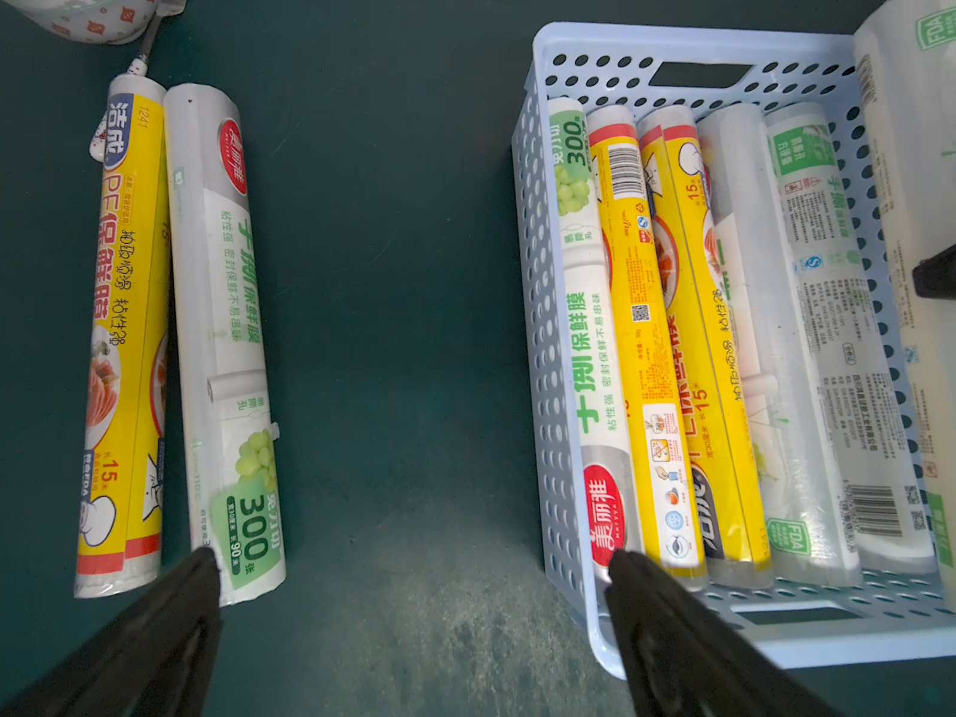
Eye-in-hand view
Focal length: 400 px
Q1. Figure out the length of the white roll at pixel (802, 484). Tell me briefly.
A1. Around 29.4cm long.

